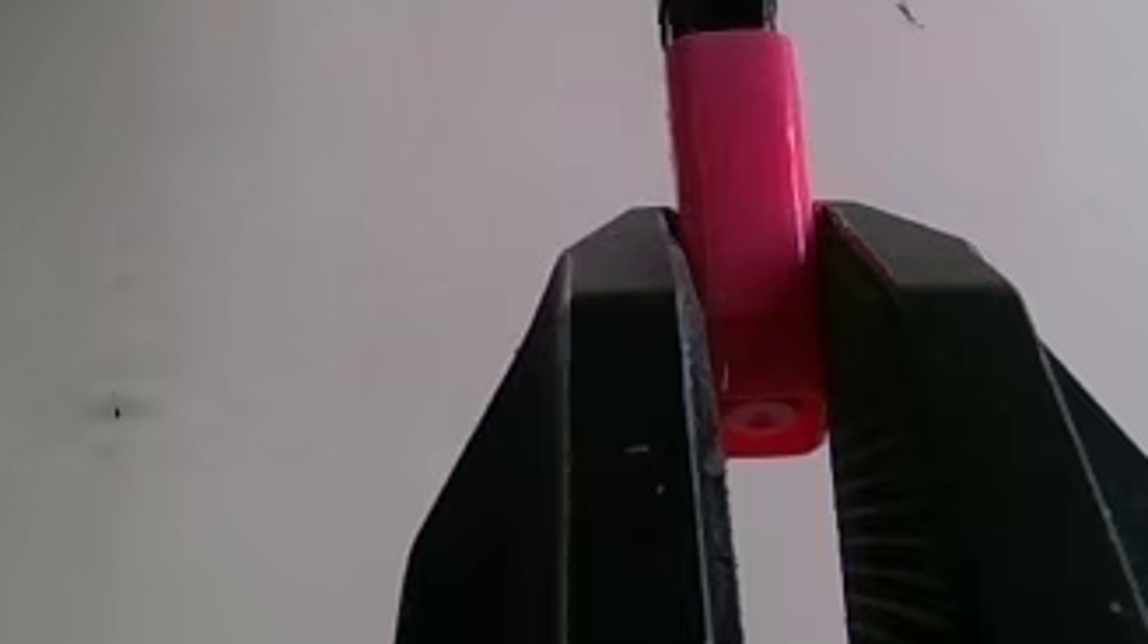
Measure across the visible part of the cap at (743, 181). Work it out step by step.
Physical span ≈ 3.1 cm
Edges: (729, 28), (768, 456)
Span in pixels = sqrt((768 - 729)^2 + (456 - 28)^2) = 430 px
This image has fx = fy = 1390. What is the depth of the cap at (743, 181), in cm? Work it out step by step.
Depth = focal length * physical span / span in pixels = 1390 * 3.1 / 430 = 10.0 cm
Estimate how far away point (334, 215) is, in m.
0.193
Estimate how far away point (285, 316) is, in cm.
18.5
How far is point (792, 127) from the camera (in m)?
0.099
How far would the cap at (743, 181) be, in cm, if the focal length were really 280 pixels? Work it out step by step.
Depth = focal length * physical span / span in pixels = 280 * 3.1 / 430 = 2.0 cm
